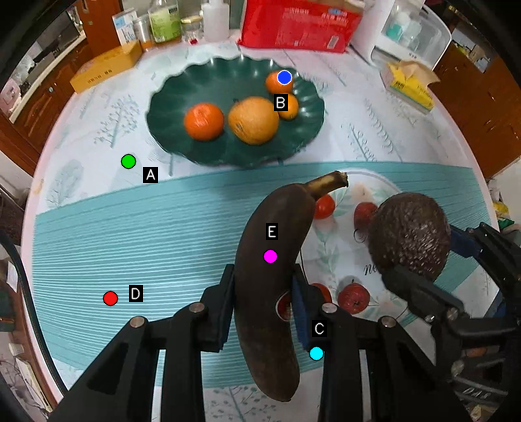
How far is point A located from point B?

about 241 mm

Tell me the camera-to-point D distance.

about 159 mm

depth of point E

about 102 mm

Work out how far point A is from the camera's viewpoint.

about 209 mm

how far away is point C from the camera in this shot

about 164 mm

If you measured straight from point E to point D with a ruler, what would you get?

about 187 mm

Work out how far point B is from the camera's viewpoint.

about 229 mm

